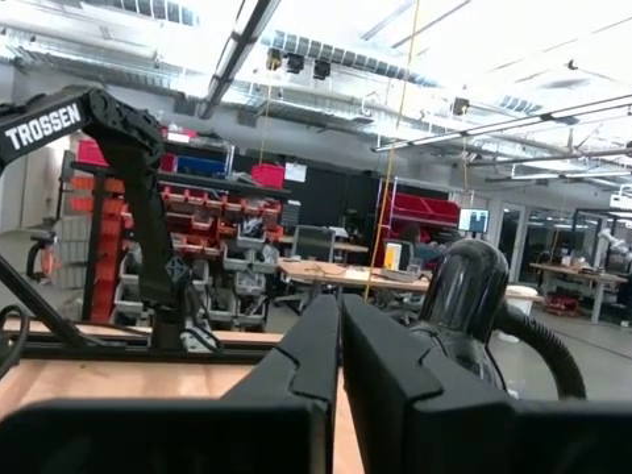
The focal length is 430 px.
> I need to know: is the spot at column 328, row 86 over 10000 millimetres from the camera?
nope
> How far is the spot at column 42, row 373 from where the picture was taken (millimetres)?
around 578 millimetres
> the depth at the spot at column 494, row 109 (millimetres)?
around 5001 millimetres
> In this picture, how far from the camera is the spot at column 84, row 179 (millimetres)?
around 2408 millimetres
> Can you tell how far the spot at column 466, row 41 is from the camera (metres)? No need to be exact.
around 4.17 metres
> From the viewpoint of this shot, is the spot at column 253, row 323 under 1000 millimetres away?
nope
